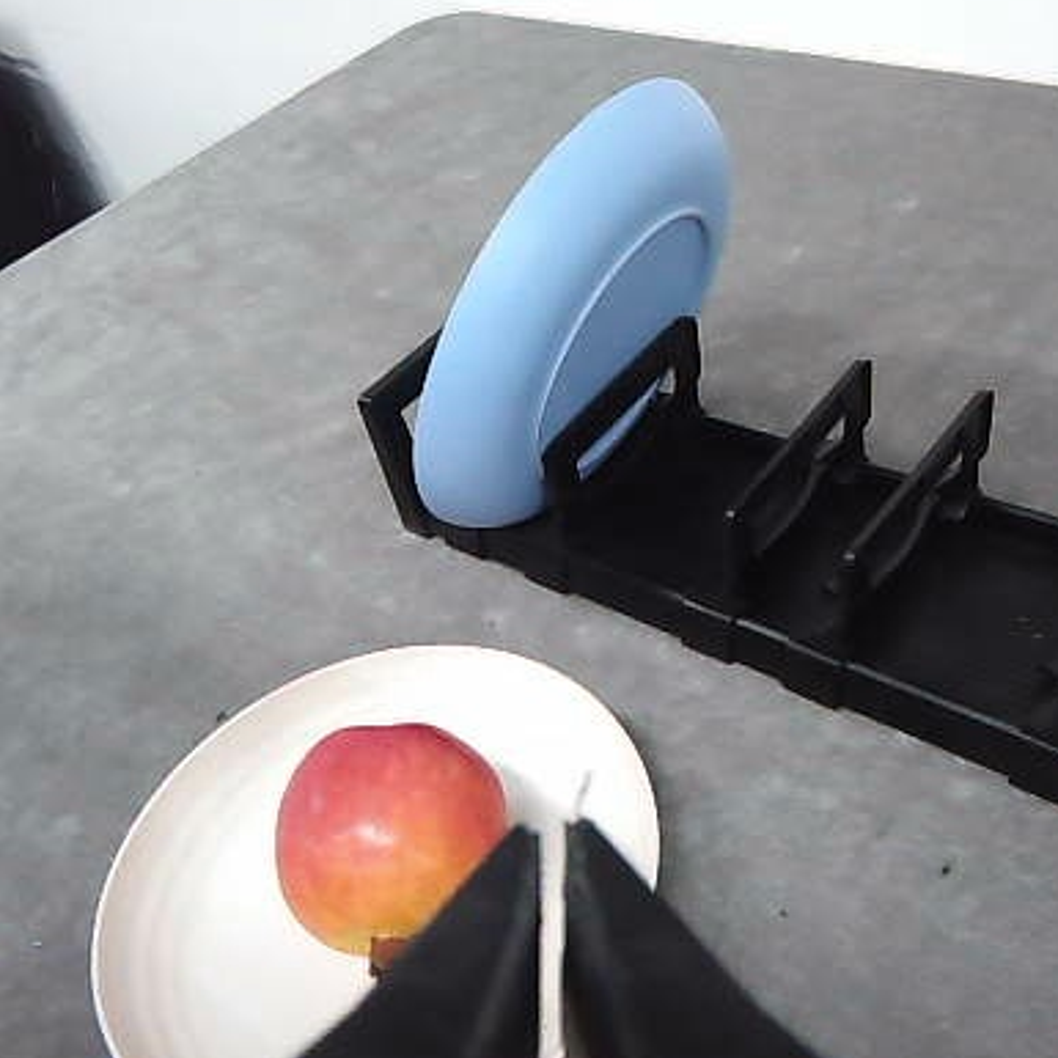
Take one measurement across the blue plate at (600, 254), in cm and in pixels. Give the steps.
Physical size ~ 18.0 cm
Edge pixels: (422, 487), (713, 118)
Apparent size = sqrt((713 - 422)**2 + (487 - 118)**2) = 470 px
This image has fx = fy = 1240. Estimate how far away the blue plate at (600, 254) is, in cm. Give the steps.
Distance = focal length * physical size / apparent size = 1240 * 18.0 / 470 = 47.5 cm
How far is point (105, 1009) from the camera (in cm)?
41.1
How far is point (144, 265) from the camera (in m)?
0.850
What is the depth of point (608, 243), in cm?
44.1
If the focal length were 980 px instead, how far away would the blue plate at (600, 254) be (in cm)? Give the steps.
Distance = focal length * physical size / apparent size = 980 * 18.0 / 470 = 37.5 cm
